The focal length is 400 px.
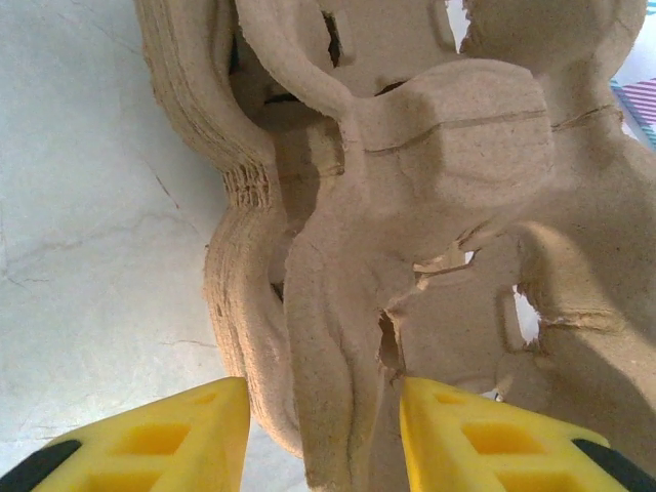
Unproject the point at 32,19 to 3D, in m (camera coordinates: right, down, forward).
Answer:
(-0.111, -0.087, 0.152)

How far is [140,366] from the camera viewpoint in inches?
7.22

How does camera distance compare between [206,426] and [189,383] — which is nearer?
[206,426]

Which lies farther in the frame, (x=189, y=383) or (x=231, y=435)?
(x=189, y=383)

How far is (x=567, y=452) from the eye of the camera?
0.196 feet

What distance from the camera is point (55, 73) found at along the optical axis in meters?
0.157

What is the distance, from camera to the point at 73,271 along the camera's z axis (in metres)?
0.166

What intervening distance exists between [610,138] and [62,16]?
19.4 centimetres

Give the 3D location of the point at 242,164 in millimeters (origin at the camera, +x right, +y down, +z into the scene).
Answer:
(-26, -27, 132)

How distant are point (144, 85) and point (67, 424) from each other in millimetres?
149

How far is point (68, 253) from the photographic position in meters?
0.165

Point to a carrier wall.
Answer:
(338, 338)

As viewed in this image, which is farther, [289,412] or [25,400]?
[25,400]

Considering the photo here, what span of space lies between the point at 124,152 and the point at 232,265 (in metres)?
0.088

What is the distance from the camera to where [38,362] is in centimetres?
16.2

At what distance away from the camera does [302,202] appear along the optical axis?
0.413ft

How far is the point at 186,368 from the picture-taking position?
0.195m

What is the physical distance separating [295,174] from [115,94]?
3.94 inches
